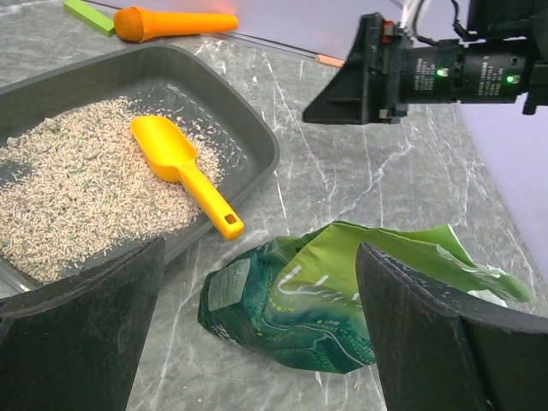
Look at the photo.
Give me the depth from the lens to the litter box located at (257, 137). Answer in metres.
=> 0.498 metres
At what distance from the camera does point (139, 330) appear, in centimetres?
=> 12.2 centimetres
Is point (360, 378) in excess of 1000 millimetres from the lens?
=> nope
